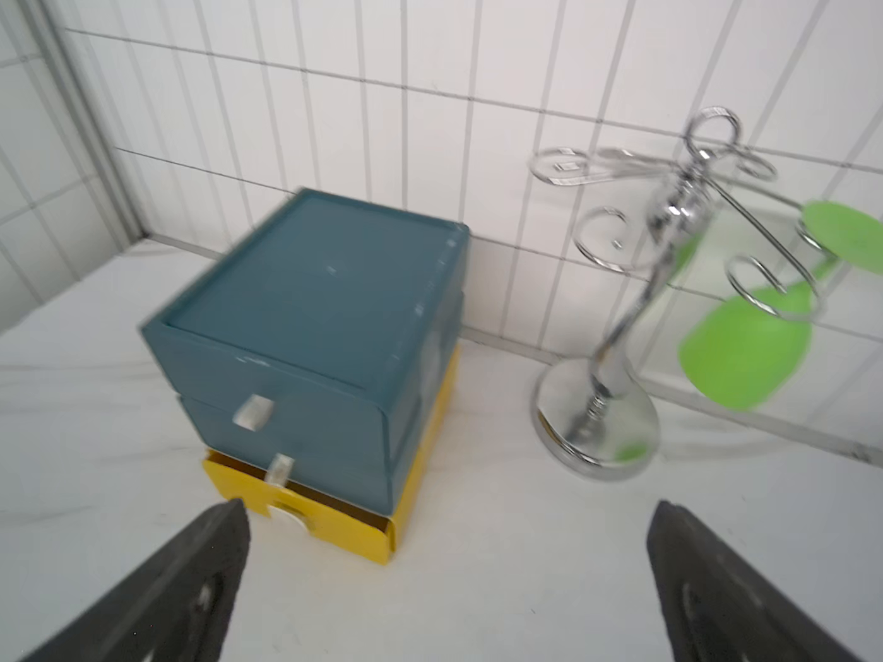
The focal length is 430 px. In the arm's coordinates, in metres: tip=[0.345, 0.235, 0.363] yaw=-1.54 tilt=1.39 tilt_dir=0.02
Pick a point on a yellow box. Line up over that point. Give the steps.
Yellow box: at (369, 534)
Spot straight below the gripper: below the picture
Gap right in the picture ≈ -0.058 m
Gap up in the picture ≈ 0.127 m
Picture right, in the arm's axes = (cos(yaw), sin(yaw)) = (cos(-1.54), sin(-1.54)) = (0.031, -1.000)
Picture up, in the arm's axes = (-sin(yaw), cos(yaw)) = (1.000, 0.031)
Move = gap right * picture right + gap up * picture up = -0.058 * (0.031, -1.000) + 0.127 * (1.000, 0.031) = (0.125, 0.062) m
Goal = tip + move = (0.345, 0.235) + (0.125, 0.062) = (0.470, 0.297) m
Distance to move = sqrt(0.125^2 + 0.062^2) = 0.140 m
Already lined up (within 0.02 m)? 0.140 >= 0.02, so no
